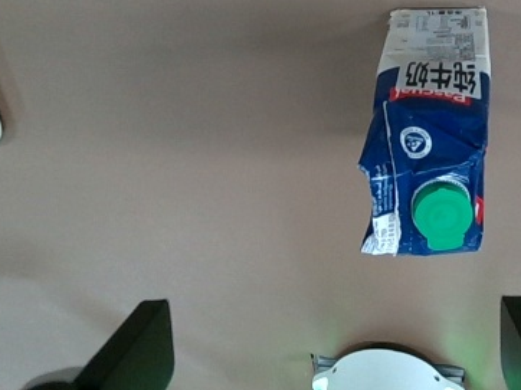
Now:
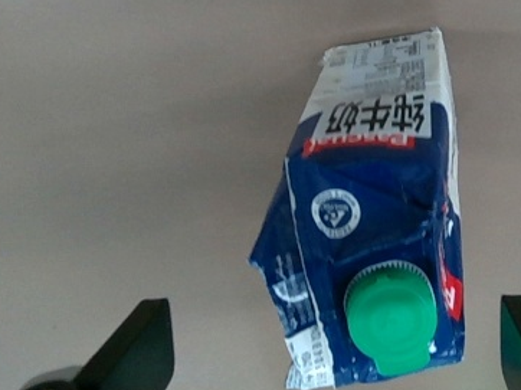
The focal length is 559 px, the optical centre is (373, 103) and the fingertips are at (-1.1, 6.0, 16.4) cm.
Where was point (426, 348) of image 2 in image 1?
[460, 237]
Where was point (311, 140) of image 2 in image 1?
[395, 88]
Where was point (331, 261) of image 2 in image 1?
[411, 173]
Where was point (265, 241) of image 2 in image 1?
[369, 153]
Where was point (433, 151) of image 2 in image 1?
[483, 110]
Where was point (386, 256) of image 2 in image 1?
[445, 175]
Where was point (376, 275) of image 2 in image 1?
[437, 186]
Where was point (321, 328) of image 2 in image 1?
[397, 215]
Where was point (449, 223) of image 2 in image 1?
[483, 158]
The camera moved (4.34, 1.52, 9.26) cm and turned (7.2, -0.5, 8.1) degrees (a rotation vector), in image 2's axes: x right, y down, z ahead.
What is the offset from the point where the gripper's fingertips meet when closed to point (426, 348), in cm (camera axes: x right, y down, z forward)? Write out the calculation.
Match in image 1: (460, 237)
Lens distortion: small
With the camera's turn undone = (460, 237) rotated by (-7.2, 0.5, -8.1) degrees = (492, 299)
Shift in x = 492 - 426 = 66 px
Pixels from centre = 492 - 373 = 119 px
Depth = (focal length × move right - pixels from centre × move ahead) / shift = (559 × 4.34 - 119 × 9.26) / 66 = (2426.06 - 1101.94) / 66 = 1324.12 / 66 = 20.1 cm
Right of the camera = (x - centre x) × depth / focal length = (426 - 373) × 20.1 / 559 = 1.9 cm
Down from the camera = (y - centre y) × depth / focal length = (348 - 103) × 20.1 / 559 = 8.8 cm
Offset = (right, down, depth) - fingertips = (1.9, 8.8, 20.1) - (-1.1, 6.0, 16.4) = (3.0, 2.8, 3.7) cm
If I closed now, would that point be between the fingertips? no
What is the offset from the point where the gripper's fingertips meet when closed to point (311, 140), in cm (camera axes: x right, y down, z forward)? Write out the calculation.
Match in image 1: (395, 88)
Lens distortion: small
With the camera's turn undone = (395, 88) rotated by (-7.2, 0.5, -8.1) degrees = (403, 155)
Shift in x = 403 - 311 = 92 px
Pixels from centre = 403 - 373 = 30 px
Depth = (focal length × move right - pixels from centre × move ahead) / shift = (559 × 4.34 - 30 × 9.26) / 92 = (2426.06 - 277.8) / 92 = 2148.26 / 92 = 23.4 cm
Right of the camera = (x - centre x) × depth / focal length = (311 - 373) × 23.4 / 559 = -2.6 cm
Down from the camera = (y - centre y) × depth / focal length = (140 - 103) × 23.4 / 559 = 1.5 cm
Offset = (right, down, depth) - fingertips = (-2.6, 1.5, 23.4) - (-1.1, 6.0, 16.4) = (-1.5, -4.5, 7.0) cm
If I closed now, would that point be between the fingertips? no
